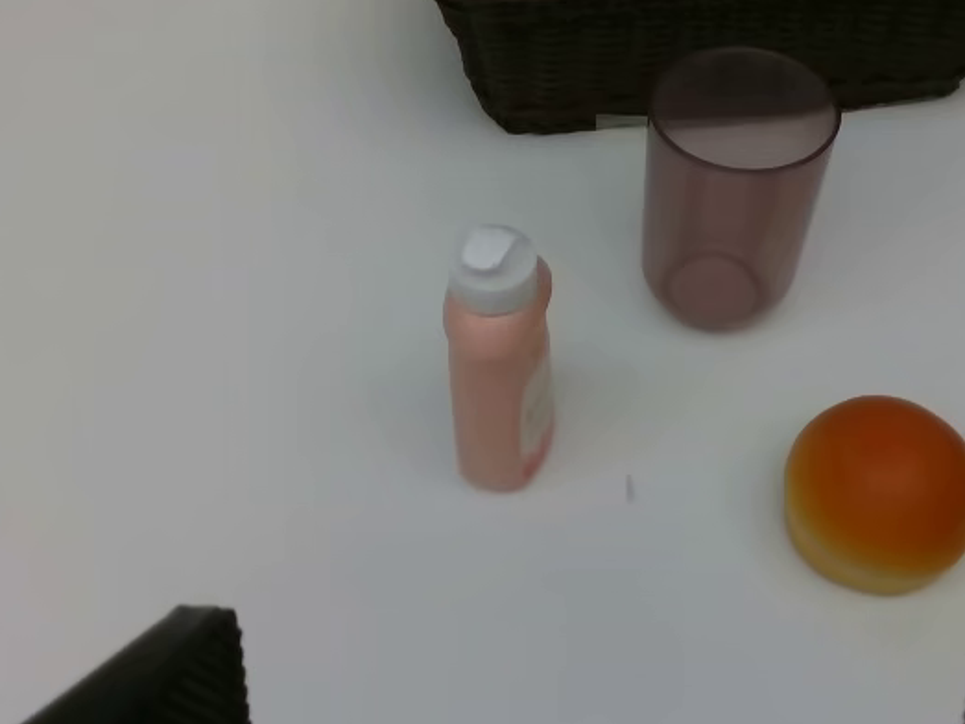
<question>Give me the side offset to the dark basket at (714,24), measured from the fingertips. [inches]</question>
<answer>Something like 2.3in to the right.</answer>
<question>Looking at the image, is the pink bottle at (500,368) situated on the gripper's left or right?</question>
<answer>I'd say left.</answer>
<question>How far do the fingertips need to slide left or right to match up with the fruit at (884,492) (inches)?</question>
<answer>Just about 3.9in to the right.</answer>
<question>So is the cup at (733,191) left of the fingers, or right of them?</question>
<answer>It's right for the cup at (733,191).</answer>
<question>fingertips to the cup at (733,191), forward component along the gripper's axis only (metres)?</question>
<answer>Still 0.276m.</answer>
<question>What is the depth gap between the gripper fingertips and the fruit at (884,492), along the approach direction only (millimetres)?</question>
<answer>220mm in the pointing direction.</answer>
